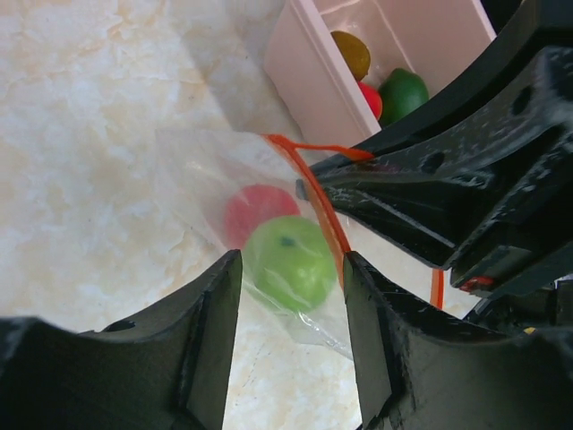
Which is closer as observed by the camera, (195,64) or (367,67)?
(195,64)

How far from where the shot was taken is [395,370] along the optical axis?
73mm

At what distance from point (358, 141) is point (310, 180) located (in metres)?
0.179

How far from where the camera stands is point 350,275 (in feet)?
0.428

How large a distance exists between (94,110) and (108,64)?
0.051 metres

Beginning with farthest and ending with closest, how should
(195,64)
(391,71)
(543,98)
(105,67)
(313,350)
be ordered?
(391,71), (313,350), (195,64), (105,67), (543,98)

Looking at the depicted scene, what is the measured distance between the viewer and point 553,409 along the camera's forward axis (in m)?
0.034

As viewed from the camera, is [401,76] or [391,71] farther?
[391,71]

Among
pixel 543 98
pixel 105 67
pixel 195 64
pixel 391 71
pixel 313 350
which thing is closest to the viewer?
pixel 543 98

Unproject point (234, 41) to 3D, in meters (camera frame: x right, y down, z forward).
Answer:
(-0.067, -0.204, 0.408)

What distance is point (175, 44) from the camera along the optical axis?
38.0 centimetres

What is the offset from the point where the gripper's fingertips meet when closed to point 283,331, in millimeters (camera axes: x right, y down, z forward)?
(-10, 114, 250)

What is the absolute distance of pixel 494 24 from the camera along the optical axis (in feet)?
1.483

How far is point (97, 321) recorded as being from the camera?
0.325m

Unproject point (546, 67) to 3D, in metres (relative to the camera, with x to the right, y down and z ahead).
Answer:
(0.059, -0.034, 0.080)

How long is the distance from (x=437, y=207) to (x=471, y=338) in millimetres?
86

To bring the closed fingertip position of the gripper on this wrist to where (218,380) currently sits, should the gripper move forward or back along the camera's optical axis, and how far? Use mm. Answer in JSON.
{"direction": "back", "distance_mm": 44}

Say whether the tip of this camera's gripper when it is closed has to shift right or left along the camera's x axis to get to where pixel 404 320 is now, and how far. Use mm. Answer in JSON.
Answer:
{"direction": "right", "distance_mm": 25}

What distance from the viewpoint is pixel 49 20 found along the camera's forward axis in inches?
13.08

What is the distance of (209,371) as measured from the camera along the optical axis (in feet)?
0.304

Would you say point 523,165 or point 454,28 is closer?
point 523,165

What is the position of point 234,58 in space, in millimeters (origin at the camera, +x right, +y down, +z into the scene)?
(-67, -183, 406)

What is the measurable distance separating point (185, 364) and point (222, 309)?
0.111ft

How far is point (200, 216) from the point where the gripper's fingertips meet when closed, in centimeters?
24.5

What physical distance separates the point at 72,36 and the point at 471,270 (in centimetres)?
40.2

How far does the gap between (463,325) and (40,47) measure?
41.5 centimetres

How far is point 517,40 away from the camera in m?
0.094
